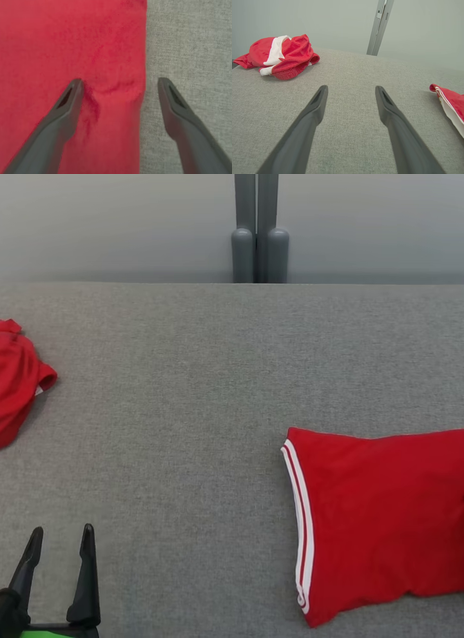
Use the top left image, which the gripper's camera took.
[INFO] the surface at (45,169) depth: 6.6 cm
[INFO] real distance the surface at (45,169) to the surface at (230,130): 10.5 cm
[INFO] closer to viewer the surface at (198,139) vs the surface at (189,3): the surface at (198,139)
